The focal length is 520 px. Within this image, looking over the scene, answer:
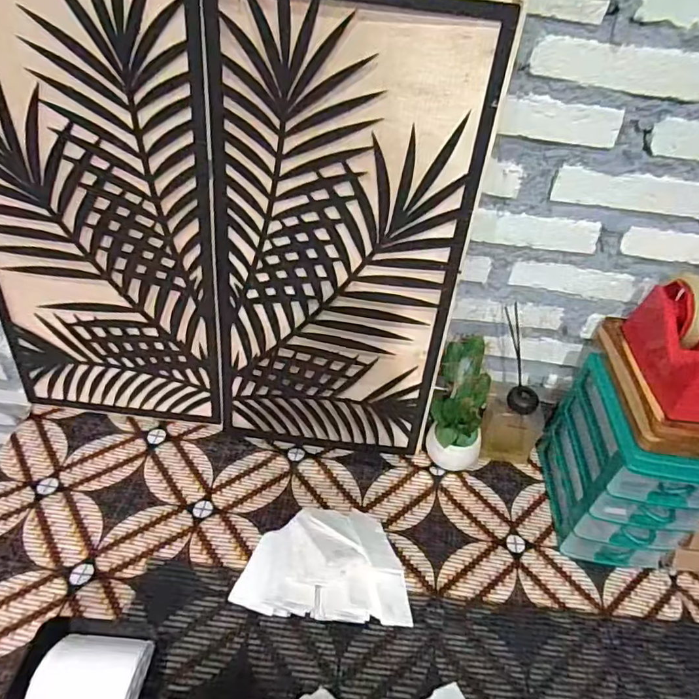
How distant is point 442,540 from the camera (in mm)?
710

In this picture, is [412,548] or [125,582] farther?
[412,548]

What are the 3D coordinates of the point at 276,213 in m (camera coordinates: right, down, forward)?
(-0.086, -0.162, 0.612)

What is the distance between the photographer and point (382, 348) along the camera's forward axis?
27.95 inches

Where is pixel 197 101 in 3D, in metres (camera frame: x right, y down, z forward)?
(-0.160, -0.262, 0.539)

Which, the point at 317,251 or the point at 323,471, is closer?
the point at 317,251

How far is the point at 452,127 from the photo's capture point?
53.9 centimetres

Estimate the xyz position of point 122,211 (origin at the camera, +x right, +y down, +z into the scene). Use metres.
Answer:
(-0.268, -0.164, 0.612)

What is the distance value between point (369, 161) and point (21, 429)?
0.638 m

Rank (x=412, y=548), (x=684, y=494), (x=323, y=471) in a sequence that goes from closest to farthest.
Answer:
(x=684, y=494) < (x=412, y=548) < (x=323, y=471)

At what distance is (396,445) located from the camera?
2.613 ft

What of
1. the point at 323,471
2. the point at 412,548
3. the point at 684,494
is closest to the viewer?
the point at 684,494

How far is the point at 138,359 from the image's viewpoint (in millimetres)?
747

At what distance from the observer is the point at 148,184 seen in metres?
0.593

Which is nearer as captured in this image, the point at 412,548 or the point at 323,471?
the point at 412,548

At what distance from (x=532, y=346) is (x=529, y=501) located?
22.6 centimetres

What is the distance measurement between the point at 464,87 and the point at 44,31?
42.3cm

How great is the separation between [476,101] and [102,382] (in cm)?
63.6

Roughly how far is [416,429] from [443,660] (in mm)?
290

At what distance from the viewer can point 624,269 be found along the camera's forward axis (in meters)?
0.663

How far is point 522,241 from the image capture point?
648 mm

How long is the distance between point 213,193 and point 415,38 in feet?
0.898

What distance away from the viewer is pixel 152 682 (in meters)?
0.553
